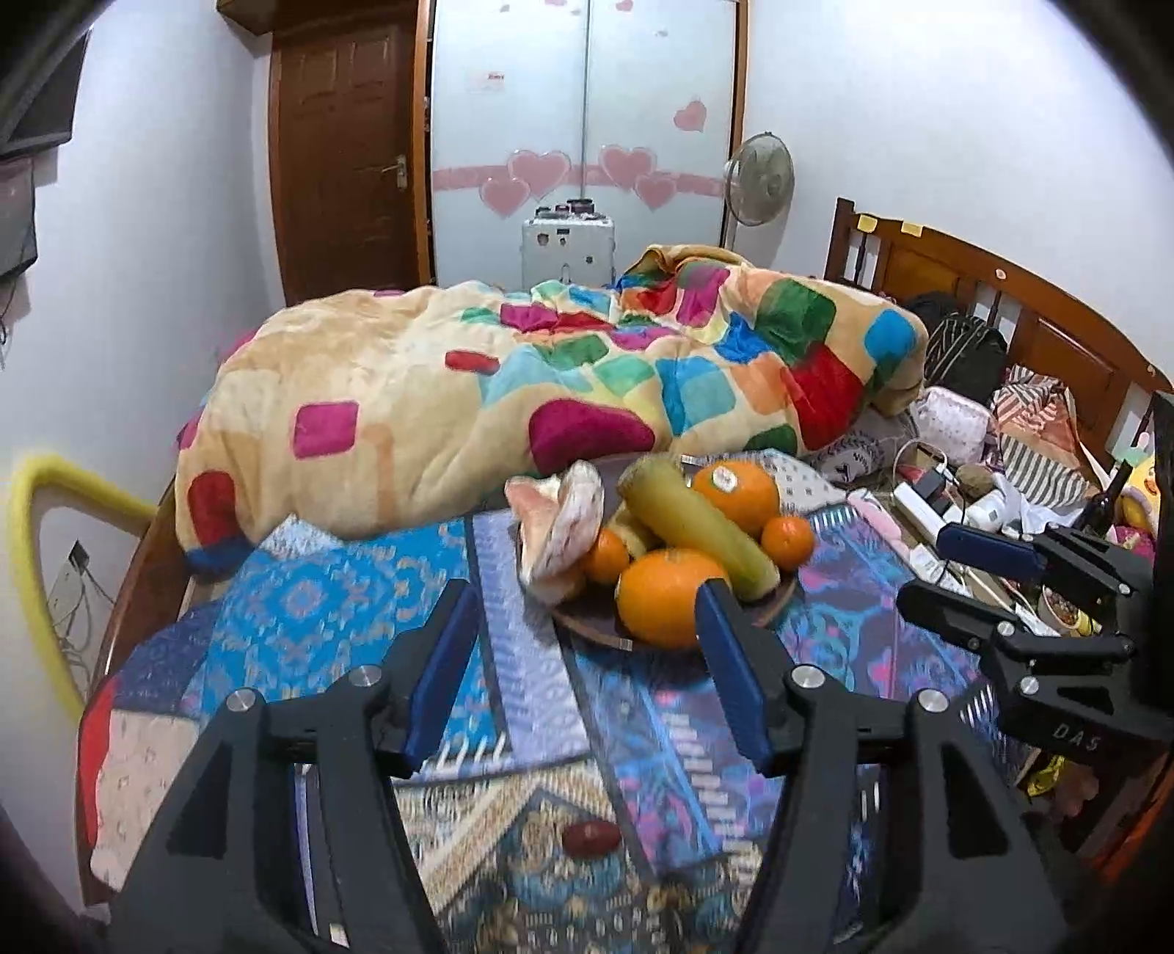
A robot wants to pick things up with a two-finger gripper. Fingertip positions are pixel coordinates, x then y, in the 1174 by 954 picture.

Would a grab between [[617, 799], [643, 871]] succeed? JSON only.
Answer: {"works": false, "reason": "slips"}

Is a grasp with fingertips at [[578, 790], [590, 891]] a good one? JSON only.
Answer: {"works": true}

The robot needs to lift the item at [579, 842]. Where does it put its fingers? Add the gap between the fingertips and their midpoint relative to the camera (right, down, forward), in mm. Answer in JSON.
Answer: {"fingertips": [[588, 801], [595, 877]], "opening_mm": 41, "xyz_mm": [1, 167, 156]}

